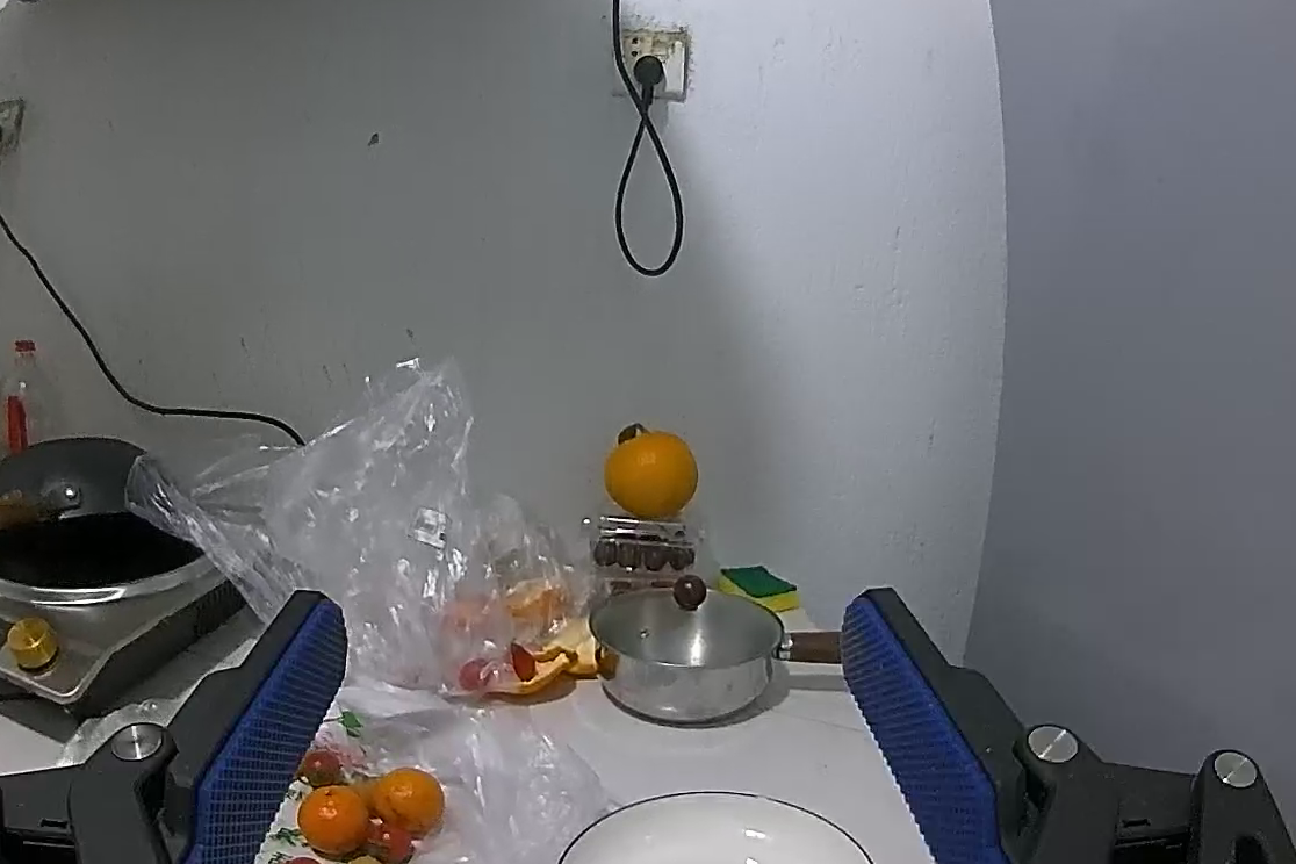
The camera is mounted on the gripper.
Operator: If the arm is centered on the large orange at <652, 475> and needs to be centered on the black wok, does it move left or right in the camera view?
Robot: left
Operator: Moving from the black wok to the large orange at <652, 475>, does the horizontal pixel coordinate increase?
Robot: yes
